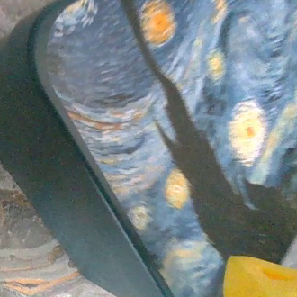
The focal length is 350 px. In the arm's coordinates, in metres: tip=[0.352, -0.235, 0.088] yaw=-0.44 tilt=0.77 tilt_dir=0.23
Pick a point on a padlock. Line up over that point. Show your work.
Padlock: pixel (203, 107)
Going straight down, the gripper lands at: (3, 227)
Gap right in the image: about 0.034 m
Gap up in the image: about 0.046 m
Image right, in the arm's axes = (cos(yaw), sin(yaw)) = (cos(-0.44), sin(-0.44)) = (0.905, -0.426)
Image up, in the arm's axes = (-sin(yaw), cos(yaw)) = (0.426, 0.905)
Move = gap right * image right + gap up * image up = 0.034 * (0.905, -0.426) + 0.046 * (0.426, 0.905) = (0.050, 0.027) m
New position = tip + move = (0.352, -0.235) + (0.050, 0.027) = (0.402, -0.208) m
Length of the move = sqrt(0.050^2 + 0.027^2) = 0.057 m
Already lined up (within 0.02 m)? 0.057 >= 0.02, so no
